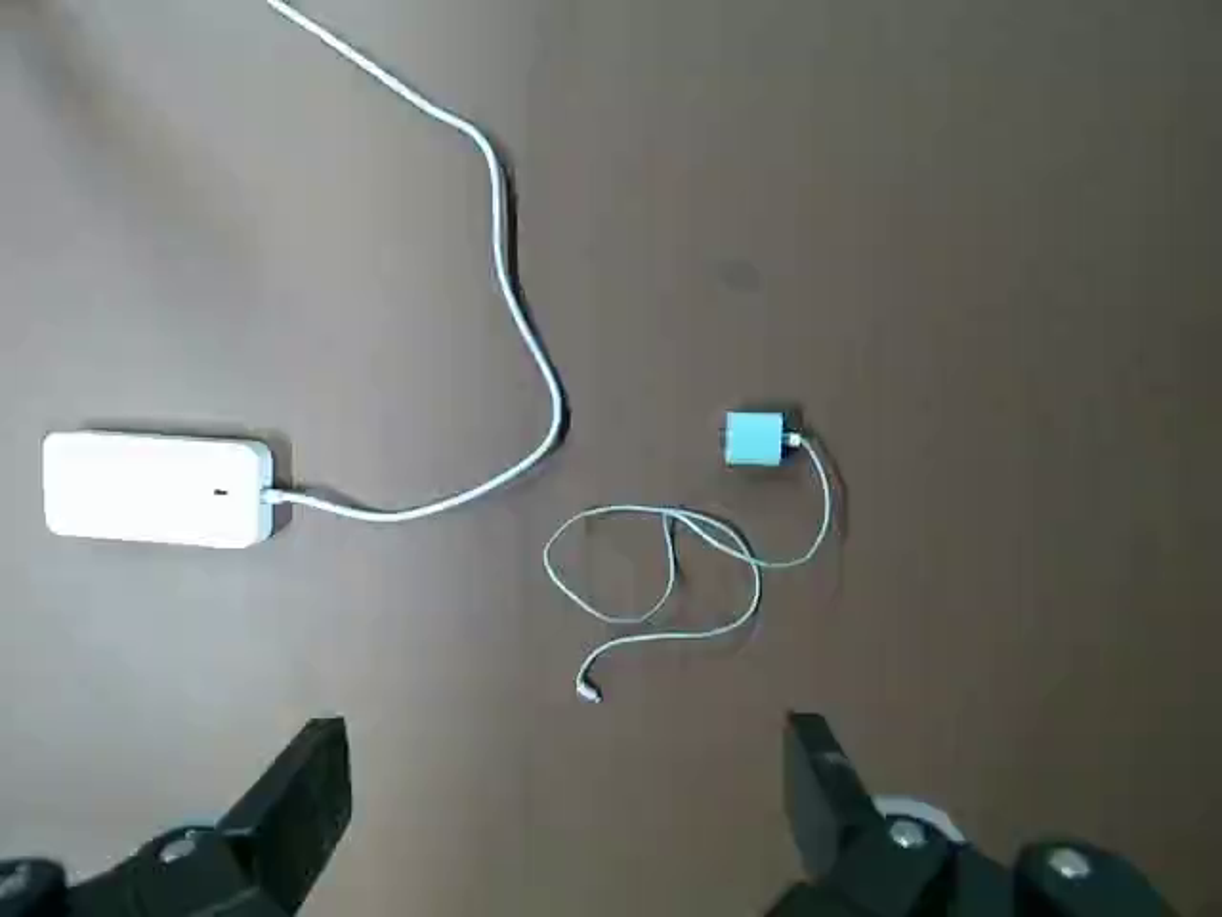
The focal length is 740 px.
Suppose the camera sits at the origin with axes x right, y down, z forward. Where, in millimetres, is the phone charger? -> (-416, 20, 609)
